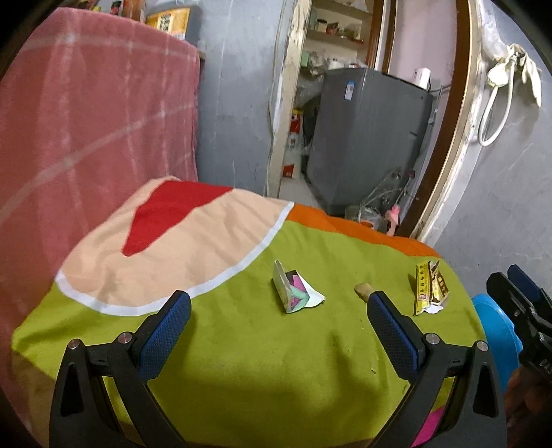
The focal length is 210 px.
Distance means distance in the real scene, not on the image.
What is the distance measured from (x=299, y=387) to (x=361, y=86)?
1.051 meters

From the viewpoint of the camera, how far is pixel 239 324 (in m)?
0.137

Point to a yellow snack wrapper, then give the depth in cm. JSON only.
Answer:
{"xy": [426, 287], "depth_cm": 19.2}

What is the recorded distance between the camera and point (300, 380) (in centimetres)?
11.4

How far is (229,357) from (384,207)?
115.7cm

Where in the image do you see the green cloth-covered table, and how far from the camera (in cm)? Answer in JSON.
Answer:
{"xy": [242, 345], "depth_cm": 12.5}

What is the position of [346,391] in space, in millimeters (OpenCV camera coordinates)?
(49, 112, 112)

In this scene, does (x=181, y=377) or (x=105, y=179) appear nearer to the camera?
(x=181, y=377)

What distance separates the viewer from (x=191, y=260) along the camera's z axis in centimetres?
15.7

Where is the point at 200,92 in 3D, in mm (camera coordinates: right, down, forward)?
(-200, -365, 439)

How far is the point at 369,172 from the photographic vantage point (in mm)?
1012

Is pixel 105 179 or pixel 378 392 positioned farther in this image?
pixel 105 179

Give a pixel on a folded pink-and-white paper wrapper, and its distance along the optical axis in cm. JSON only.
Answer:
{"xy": [298, 291], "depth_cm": 17.4}

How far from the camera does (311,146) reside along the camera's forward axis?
4.524 feet

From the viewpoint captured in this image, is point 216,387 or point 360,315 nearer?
point 216,387

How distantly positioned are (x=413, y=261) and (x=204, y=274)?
0.876 ft

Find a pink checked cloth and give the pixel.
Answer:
[86, 138]

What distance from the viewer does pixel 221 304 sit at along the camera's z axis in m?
0.143

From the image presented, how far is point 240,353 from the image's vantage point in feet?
0.393

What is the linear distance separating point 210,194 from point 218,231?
6.8 centimetres

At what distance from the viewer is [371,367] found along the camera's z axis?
0.428ft
